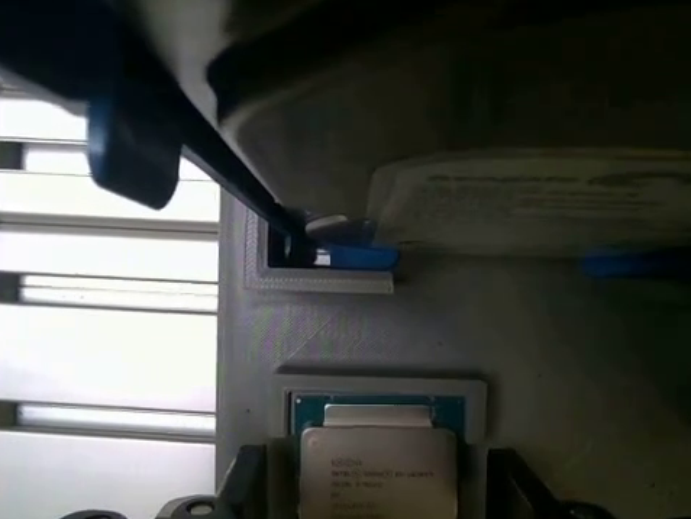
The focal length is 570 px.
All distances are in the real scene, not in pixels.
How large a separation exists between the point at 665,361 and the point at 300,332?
0.103 metres

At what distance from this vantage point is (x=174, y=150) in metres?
0.043

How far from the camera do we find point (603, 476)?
0.160 m

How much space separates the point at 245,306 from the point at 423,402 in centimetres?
5.7

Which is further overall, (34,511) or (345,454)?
(34,511)

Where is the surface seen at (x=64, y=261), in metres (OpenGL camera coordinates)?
(-0.085, -0.001, -0.170)

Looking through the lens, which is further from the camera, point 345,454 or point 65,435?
point 65,435

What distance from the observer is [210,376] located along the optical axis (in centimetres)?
16.8

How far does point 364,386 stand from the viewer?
6.00 inches

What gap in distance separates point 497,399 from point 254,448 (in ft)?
0.229

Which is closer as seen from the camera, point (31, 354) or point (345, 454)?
point (345, 454)

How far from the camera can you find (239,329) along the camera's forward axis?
162 mm

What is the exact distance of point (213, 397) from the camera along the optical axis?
0.168m

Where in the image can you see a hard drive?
(591, 199)

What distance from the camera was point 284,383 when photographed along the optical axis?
6.01 inches

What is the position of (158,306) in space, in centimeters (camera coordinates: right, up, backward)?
(-5.6, -1.4, -16.9)

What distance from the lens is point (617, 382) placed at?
0.160 m
